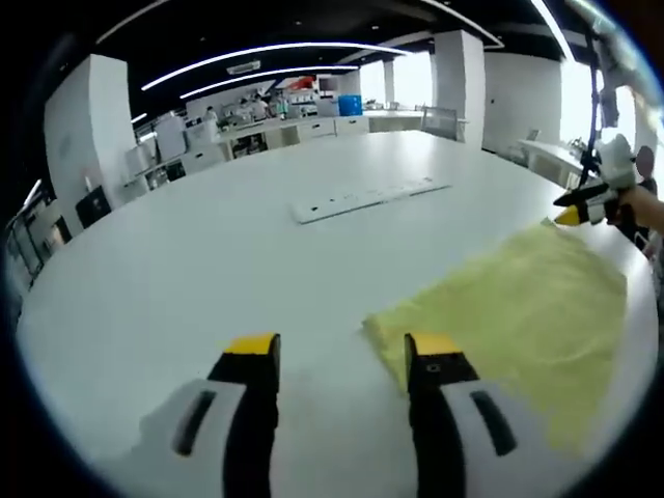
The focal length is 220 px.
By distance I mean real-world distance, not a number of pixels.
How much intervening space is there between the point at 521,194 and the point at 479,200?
5.97 inches

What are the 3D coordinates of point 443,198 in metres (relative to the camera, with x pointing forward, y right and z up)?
(0.325, 0.168, 0.078)

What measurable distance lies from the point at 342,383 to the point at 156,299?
8.98 inches

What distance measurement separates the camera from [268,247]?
0.252 m

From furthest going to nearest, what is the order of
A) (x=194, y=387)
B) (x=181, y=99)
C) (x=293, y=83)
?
(x=293, y=83) > (x=181, y=99) > (x=194, y=387)

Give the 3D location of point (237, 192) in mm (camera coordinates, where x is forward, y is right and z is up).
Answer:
(421, -217, 115)

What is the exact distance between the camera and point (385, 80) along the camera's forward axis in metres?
4.816

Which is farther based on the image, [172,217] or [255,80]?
[255,80]

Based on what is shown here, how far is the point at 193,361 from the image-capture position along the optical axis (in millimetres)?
133

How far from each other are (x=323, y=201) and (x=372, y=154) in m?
0.313

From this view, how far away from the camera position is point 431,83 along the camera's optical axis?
3.765 metres

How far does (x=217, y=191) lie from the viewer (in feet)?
1.460

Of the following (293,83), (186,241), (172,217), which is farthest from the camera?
(293,83)

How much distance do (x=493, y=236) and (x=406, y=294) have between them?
6.38 inches

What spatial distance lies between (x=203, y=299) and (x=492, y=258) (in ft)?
1.010

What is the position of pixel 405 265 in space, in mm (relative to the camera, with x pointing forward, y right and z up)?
(212, 64, -18)

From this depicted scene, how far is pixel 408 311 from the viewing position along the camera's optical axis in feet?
0.541

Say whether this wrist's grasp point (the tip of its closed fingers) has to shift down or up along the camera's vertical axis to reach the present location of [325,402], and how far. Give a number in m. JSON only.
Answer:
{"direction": "down", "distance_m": 0.048}

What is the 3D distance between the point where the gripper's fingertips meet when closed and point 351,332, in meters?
0.037

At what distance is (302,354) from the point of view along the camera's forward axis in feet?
0.474

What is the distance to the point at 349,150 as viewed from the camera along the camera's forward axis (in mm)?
612

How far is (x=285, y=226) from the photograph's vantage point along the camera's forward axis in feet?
0.944

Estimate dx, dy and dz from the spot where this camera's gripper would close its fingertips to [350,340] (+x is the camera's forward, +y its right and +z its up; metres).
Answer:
(0.027, 0.010, -0.018)

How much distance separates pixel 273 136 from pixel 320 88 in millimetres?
1538

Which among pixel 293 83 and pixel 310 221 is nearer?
pixel 310 221

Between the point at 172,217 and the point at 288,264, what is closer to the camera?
the point at 288,264

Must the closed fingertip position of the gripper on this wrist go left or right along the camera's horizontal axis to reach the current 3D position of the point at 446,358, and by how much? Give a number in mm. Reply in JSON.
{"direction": "right", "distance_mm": 51}
